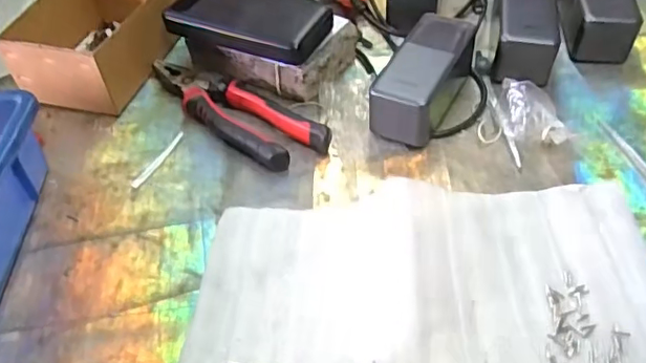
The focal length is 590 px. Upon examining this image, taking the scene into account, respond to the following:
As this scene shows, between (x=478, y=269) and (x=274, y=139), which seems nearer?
(x=478, y=269)

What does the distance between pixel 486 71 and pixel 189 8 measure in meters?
0.290

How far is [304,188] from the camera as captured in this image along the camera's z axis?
19.42 inches

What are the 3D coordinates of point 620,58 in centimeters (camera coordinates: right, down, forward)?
(28.6, -11.9, 56.9)

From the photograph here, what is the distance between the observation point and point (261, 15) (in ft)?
1.770

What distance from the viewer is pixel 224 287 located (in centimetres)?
42.3

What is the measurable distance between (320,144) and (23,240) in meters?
0.250

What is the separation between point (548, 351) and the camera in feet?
1.243

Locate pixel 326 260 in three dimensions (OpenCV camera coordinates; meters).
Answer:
(0.003, 0.057, 0.424)

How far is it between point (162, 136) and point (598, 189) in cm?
37.3

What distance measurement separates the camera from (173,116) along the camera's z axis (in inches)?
21.87

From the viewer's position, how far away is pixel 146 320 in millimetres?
414

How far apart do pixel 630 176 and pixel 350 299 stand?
252mm

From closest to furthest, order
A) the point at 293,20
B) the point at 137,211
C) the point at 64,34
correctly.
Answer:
the point at 137,211, the point at 293,20, the point at 64,34

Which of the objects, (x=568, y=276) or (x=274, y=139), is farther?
(x=274, y=139)

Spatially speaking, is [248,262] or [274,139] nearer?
[248,262]

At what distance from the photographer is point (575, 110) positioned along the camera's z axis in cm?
53.3

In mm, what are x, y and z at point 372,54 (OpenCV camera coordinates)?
(51, -130, 605)

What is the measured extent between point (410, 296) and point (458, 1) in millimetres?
393

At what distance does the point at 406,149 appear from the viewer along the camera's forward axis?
50.9cm

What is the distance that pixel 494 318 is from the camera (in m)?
0.395

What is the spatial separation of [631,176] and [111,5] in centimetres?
56.4

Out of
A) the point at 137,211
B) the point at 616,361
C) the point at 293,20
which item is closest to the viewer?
the point at 616,361
